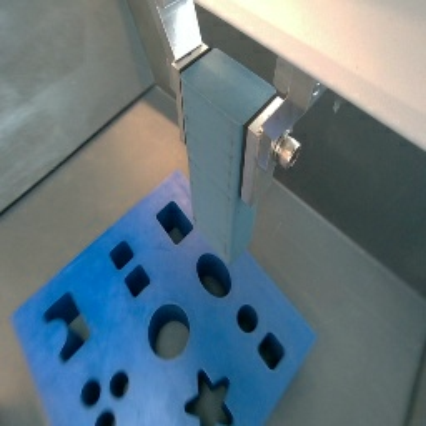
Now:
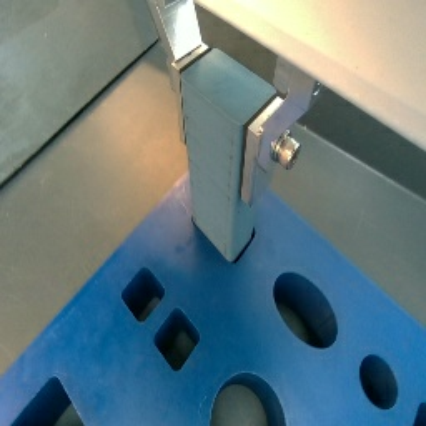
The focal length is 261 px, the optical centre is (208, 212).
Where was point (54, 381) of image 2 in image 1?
[68, 295]
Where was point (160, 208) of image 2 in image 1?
[137, 207]
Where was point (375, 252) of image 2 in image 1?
[282, 252]
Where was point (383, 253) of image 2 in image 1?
[288, 254]
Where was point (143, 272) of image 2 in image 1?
[124, 243]
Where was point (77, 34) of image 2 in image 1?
[96, 80]
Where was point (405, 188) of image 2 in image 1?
[314, 212]
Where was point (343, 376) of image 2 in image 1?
[228, 312]
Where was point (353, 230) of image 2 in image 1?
[270, 236]
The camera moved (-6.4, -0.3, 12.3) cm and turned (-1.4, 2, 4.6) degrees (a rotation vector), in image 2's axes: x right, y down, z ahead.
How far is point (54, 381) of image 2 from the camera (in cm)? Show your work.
Same point in image 1: (68, 295)
Lens distortion: small, but non-square pixels can throw off triangulation
Depth ≈ 15.7 cm
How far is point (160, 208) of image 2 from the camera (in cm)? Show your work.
Same point in image 1: (137, 207)
Lens distortion: small
With the camera's turn undone = (137, 207) rotated by (1.4, -2, -4.6) degrees = (127, 207)
Shift in x = 127 - 160 = -33 px
Pixels from centre = 127 - 208 = -81 px
Depth = (focal length * move right - pixels from centre * move ahead) / shift = (261 * (-6.4) - (-81) * 12.3) / (-33) = (-1670.4 - (-996.3)) / (-33) = -674.1 / (-33) = 20.4 cm
